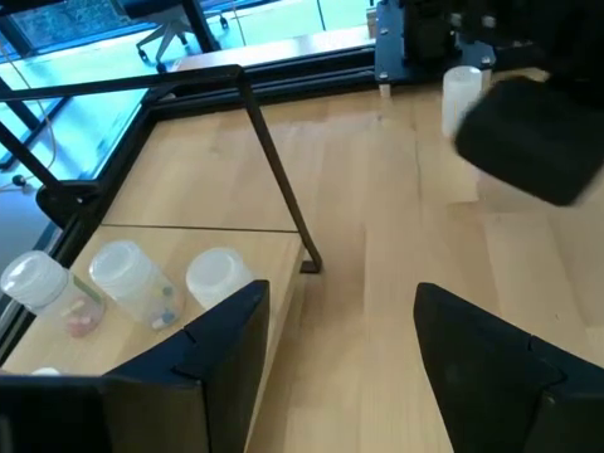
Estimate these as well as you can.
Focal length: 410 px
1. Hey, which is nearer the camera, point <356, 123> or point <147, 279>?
point <147, 279>
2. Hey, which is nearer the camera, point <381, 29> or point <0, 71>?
point <381, 29>
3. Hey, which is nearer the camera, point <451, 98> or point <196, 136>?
point <451, 98>
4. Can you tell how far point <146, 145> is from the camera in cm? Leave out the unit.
52.4
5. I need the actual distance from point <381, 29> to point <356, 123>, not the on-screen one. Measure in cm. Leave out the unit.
16.1
